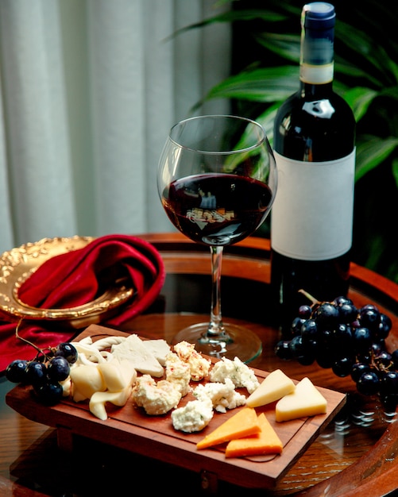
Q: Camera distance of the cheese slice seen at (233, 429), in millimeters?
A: 825
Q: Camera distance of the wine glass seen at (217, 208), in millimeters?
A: 951
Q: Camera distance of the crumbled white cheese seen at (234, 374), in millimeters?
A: 893
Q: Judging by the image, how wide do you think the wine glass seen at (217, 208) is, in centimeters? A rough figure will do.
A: 10
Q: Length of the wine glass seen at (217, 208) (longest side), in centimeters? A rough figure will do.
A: 21
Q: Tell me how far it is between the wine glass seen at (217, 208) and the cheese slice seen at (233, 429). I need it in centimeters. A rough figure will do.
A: 21
